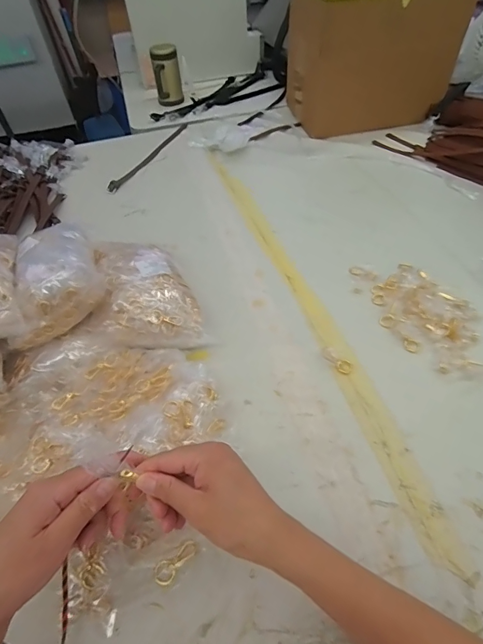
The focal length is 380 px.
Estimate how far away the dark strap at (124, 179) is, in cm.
101.6
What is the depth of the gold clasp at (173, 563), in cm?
40.5
